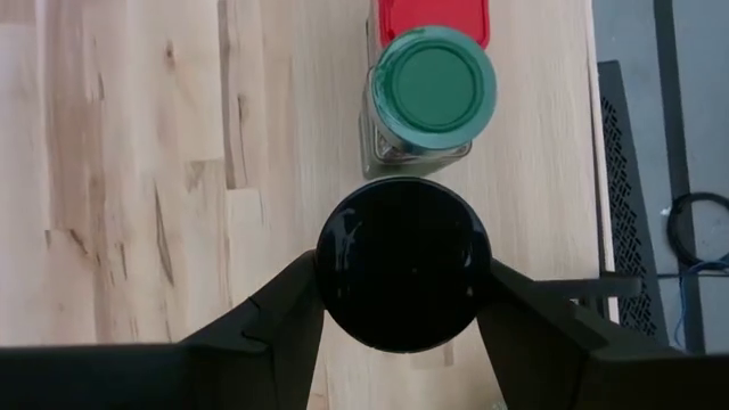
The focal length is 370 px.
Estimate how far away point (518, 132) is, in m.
0.240
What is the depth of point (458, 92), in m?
0.130
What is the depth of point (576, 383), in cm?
6.1
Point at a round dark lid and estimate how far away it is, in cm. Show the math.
Position in the image: (402, 264)
Opposite edges: (404, 177), (404, 352)
Size in pixels = 352 − 177 = 175 px
Physical size ≈ 4.4 cm
Depth = focal length × physical size / size in pixels = 370 × 4.4 / 175 = 9.3 cm
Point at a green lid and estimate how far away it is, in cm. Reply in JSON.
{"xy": [434, 84], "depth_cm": 12.9}
